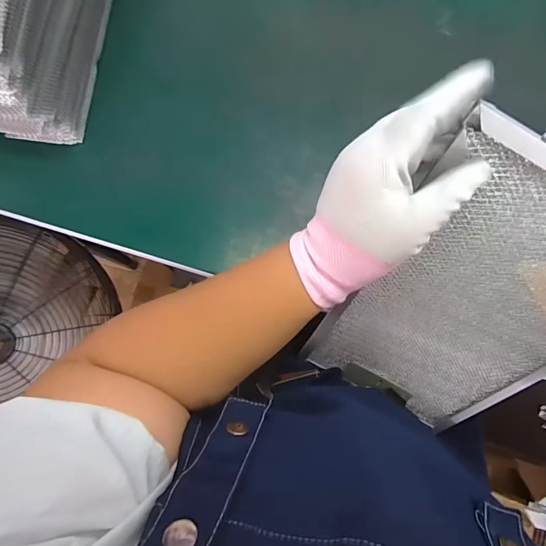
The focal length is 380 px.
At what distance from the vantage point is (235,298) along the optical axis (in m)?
0.27

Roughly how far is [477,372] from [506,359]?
0.114ft

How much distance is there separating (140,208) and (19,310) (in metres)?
0.44

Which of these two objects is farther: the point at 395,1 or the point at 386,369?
the point at 395,1

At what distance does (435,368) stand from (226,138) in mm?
359

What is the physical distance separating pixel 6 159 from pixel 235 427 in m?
0.44

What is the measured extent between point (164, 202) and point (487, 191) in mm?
341

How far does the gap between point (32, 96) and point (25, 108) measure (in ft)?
0.05

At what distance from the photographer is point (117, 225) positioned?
45.1 centimetres

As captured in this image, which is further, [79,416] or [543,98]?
[543,98]

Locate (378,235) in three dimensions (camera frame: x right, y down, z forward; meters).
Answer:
(0.064, -0.020, 0.226)

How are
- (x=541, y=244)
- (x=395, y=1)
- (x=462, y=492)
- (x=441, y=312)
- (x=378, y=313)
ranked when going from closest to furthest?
(x=462, y=492), (x=541, y=244), (x=441, y=312), (x=378, y=313), (x=395, y=1)

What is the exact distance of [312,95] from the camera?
50.6 cm

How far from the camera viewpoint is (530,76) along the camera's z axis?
1.491 feet

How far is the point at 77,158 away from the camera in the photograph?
0.48 m

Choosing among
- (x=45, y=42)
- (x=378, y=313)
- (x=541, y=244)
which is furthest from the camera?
(x=45, y=42)

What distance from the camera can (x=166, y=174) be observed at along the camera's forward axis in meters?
0.47

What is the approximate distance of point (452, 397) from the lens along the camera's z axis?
409mm

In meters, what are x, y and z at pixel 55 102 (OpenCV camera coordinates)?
(-0.221, -0.172, 0.435)

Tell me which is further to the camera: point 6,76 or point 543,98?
point 543,98

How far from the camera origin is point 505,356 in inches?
13.54

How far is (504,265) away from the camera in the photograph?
11.14 inches

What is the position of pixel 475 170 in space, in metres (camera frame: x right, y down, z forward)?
(0.123, -0.060, 0.228)
